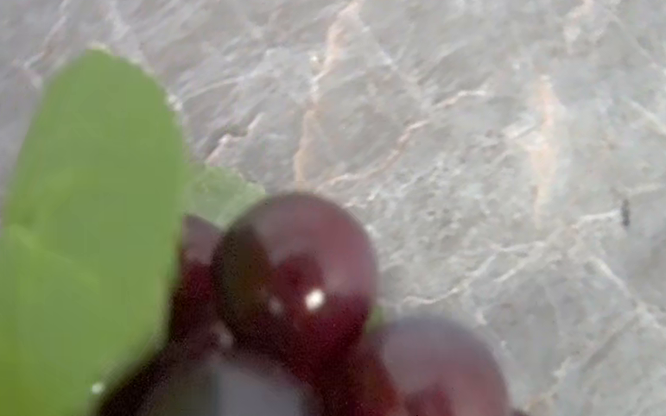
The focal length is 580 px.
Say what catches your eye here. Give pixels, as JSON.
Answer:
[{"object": "green leaf", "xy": [29, 408]}]

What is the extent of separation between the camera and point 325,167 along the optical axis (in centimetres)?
11.7

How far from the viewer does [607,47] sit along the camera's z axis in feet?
0.43

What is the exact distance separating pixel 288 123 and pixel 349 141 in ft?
0.04

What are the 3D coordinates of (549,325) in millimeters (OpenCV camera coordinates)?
(44, 23, 116)

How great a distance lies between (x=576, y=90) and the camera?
128 mm

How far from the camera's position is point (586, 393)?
0.11m

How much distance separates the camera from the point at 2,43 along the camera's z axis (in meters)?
0.12

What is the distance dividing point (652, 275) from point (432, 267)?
0.05 meters

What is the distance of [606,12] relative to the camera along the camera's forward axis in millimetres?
132

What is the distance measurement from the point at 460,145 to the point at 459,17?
0.03m

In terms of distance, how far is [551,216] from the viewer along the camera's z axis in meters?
0.12

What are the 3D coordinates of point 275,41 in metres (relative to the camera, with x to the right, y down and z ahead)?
(-0.011, -0.030, 0.121)

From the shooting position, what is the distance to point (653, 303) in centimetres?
12.0

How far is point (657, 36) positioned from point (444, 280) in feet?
0.23
